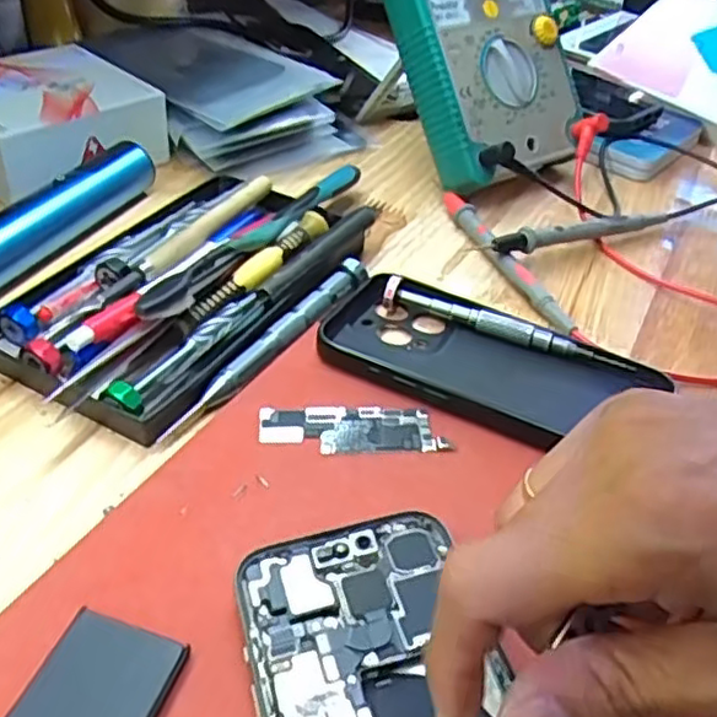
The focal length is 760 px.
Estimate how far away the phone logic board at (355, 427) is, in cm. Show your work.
Opposite edges: (257, 440), (449, 441)
True size across the line of sight ≈ 7.5 cm
Size in pixels = sqrt((449 - 257)^2 + (441 - 440)^2) = 192 px
Depth = focal length * true size / size in pixels = 760 * 7.5 / 192 = 29.7 cm
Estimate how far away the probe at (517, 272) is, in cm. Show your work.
Opposite edges: (444, 193), (569, 335)
True size across the line of sight ≈ 10.1 cm
Size in pixels = sqrt((569 - 444)^2 + (335 - 193)^2) = 189 px
Depth = focal length * true size / size in pixels = 760 * 10.1 / 189 = 40.6 cm
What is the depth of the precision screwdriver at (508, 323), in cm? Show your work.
Opposite edges: (385, 286), (634, 369)
True size across the line of sight ≈ 12.2 cm
Size in pixels = sqrt((634 - 385)^2 + (369 - 286)^2) = 262 px
Depth = focal length * true size / size in pixels = 760 * 12.2 / 262 = 35.4 cm
